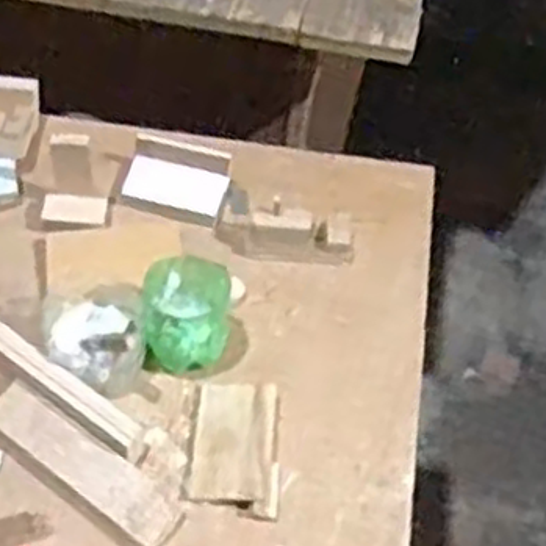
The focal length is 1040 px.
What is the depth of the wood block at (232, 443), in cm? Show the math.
Edge pixels: (259, 384), (259, 519)
Physical size ≈ 8.7 cm
Apparent size = 519 − 384 = 135 px
Depth = focal length × physical size / apparent size = 1040 × 8.7 / 135 = 67.0 cm
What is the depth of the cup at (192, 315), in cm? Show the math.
Edge pixels: (184, 255), (184, 375)
Physical size ≈ 8.0 cm
Apparent size = 375 − 255 = 120 px
Depth = focal length × physical size / apparent size = 1040 × 8.0 / 120 = 69.3 cm
